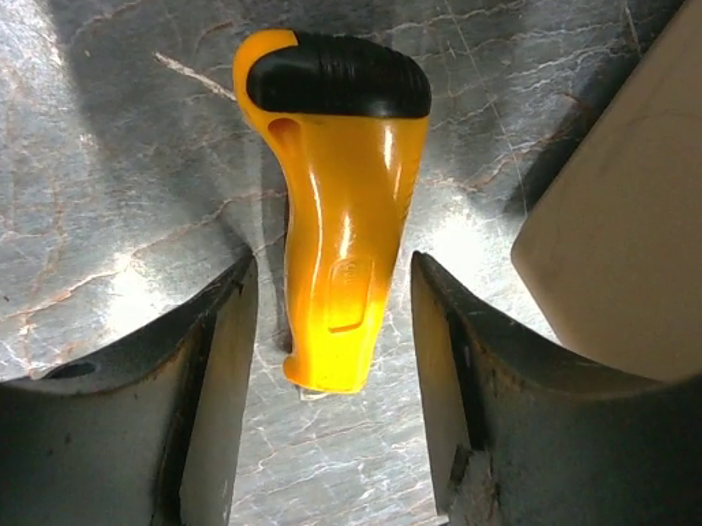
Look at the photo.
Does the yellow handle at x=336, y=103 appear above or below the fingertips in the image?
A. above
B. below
A
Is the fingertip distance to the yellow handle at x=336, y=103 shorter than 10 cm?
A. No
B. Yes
B
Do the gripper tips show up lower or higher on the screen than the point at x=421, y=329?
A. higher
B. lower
A
